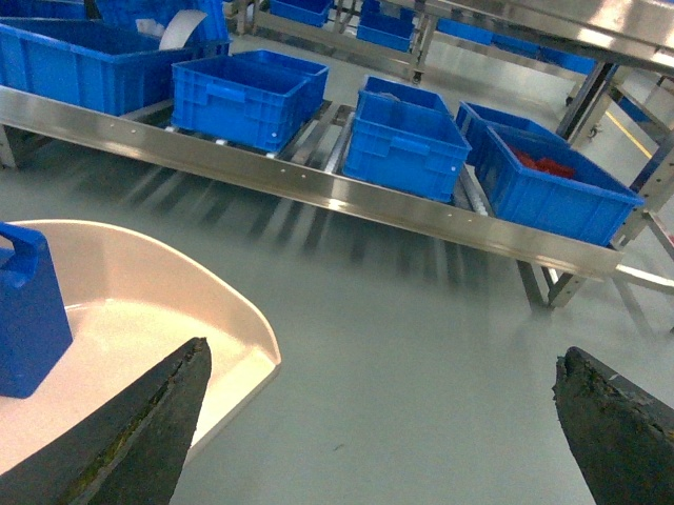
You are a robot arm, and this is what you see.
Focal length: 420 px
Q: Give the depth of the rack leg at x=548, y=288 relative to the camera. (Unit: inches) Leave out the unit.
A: 62.3
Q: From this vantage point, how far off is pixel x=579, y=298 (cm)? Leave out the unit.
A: 157.2
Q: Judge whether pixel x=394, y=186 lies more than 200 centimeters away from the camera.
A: No
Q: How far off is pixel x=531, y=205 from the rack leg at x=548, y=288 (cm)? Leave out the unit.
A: 58.0
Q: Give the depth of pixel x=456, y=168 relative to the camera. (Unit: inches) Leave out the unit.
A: 44.6
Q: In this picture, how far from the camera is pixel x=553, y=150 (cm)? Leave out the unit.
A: 145.6
